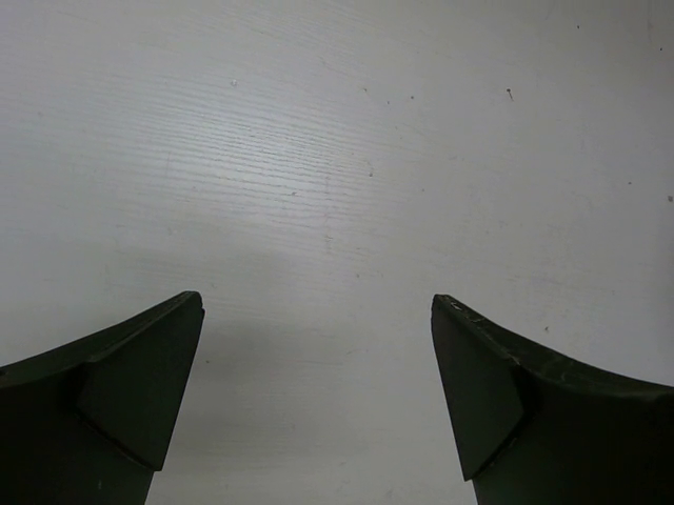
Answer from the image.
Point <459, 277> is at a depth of 0.322 metres.
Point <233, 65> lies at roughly 0.265 metres from the camera.
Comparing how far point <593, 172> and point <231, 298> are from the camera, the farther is point <593, 172>.
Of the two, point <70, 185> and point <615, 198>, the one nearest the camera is point <70, 185>.
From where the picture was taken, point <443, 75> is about 0.311 metres away.
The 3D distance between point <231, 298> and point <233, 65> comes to 0.151 metres.
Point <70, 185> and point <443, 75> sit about 0.267 metres from each other.
